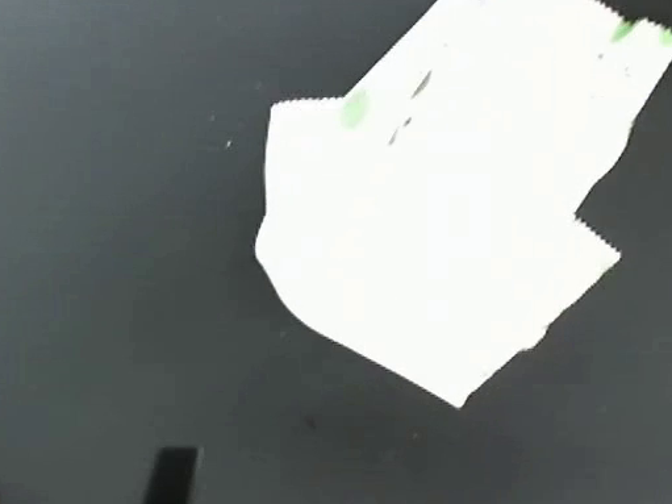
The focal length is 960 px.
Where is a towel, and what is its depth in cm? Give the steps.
Position in the image: (451, 191)
Endpoints: (341, 97), (606, 243)
Size in the image = sqrt((606 - 341)^2 + (243 - 97)^2) = 303 px
True size: about 14.0 cm
Distance = focal length * true size / size in the image = 960 * 14.0 / 303 = 44.4 cm
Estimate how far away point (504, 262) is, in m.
0.447
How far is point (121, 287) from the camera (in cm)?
46.0
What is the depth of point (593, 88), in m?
0.408
